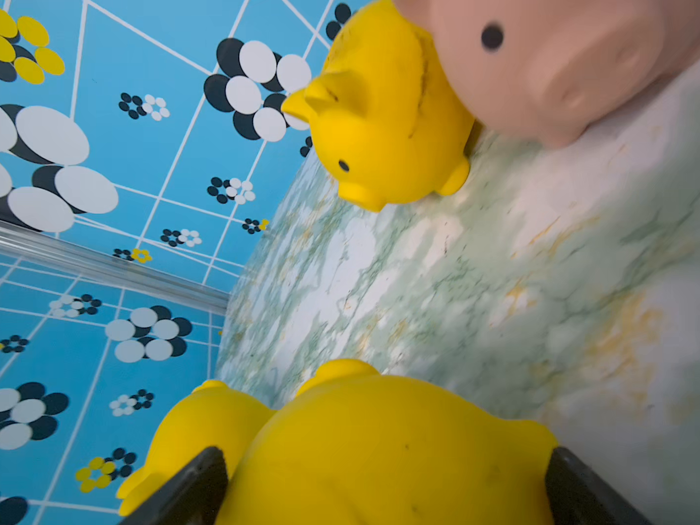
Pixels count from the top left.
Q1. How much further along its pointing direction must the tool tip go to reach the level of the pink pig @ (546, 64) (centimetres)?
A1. 7.2 centimetres

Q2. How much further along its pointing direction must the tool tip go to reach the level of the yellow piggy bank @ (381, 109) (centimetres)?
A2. 13.1 centimetres

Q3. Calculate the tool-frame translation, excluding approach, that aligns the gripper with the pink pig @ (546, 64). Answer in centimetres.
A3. right 5.8 centimetres, up 9.8 centimetres

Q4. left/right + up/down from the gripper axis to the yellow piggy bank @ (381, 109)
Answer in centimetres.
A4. right 0.1 centimetres, up 8.4 centimetres

